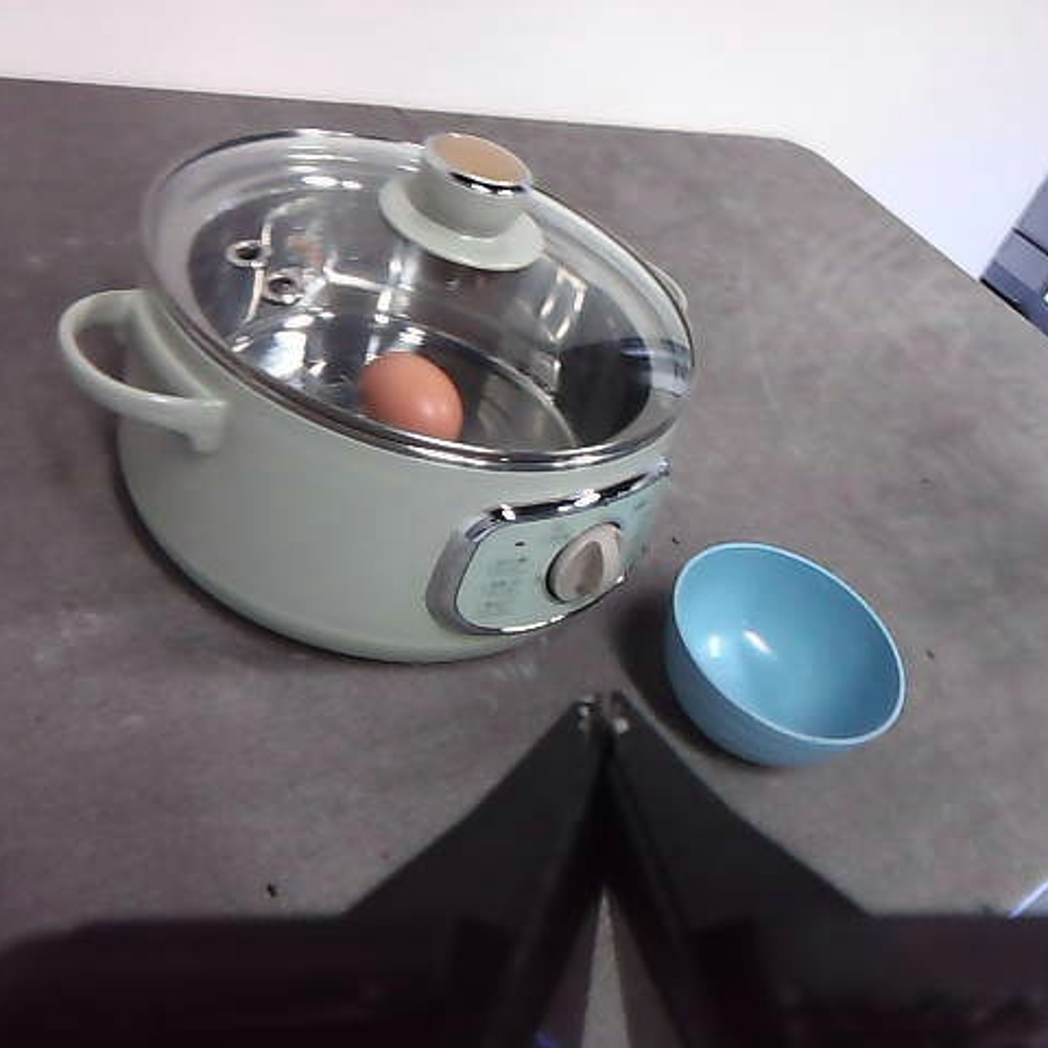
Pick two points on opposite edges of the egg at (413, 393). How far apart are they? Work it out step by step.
Physical span ≈ 5.0 cm
Opposite edges: (360, 381), (462, 404)
Span in pixels = √((462 − 360)² + (404 − 381)²) = 105 px
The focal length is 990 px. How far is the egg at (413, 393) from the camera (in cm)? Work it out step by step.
Depth = focal length × physical span ÷ span in pixels = 990 × 5.0 ÷ 105 = 47.1 cm
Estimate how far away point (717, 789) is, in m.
0.46
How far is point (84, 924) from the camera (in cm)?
33.0
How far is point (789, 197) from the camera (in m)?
1.04
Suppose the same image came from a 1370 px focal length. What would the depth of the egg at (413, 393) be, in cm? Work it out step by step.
Depth = focal length × physical span ÷ span in pixels = 1370 × 5.0 ÷ 105 = 65.2 cm
